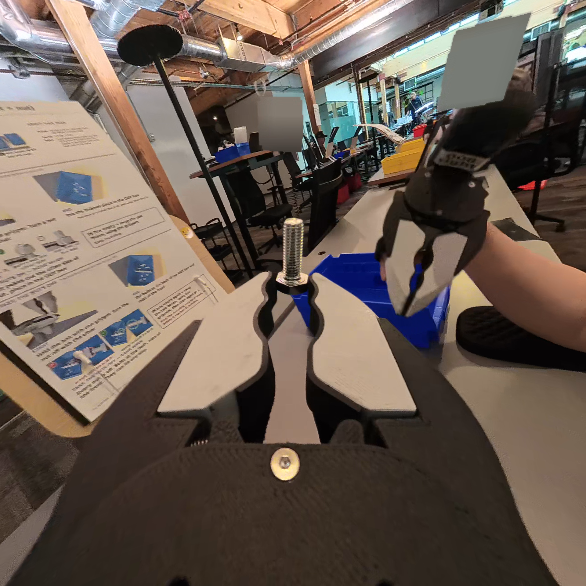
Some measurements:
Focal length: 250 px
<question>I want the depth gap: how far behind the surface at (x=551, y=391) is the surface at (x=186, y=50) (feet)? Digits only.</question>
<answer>10.0</answer>
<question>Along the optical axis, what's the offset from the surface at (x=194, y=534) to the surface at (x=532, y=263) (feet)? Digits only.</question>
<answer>0.9</answer>
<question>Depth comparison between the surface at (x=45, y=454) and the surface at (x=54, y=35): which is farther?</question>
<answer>surface at (x=54, y=35)</answer>
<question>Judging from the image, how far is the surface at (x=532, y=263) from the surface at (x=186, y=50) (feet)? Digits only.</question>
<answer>15.9</answer>
